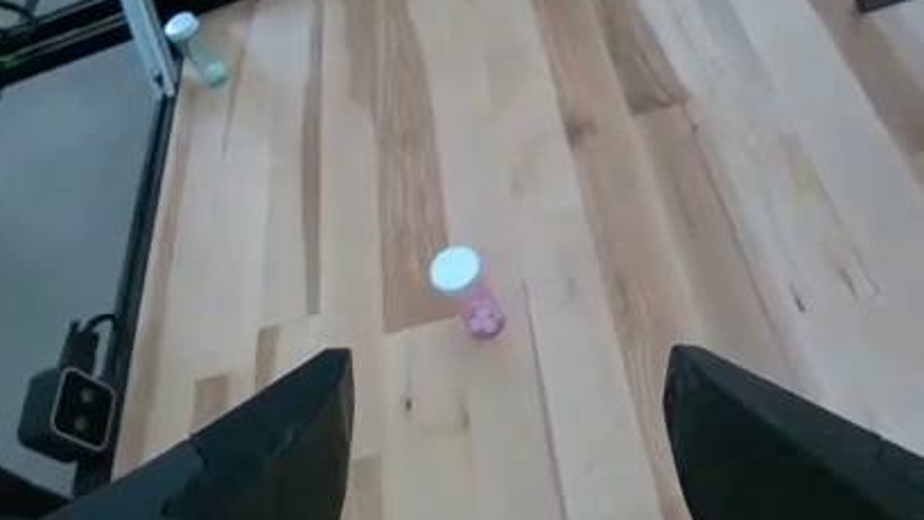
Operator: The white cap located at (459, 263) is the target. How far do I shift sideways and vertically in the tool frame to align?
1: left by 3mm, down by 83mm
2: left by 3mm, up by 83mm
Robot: 1
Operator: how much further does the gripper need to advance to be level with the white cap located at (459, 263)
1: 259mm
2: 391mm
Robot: 1
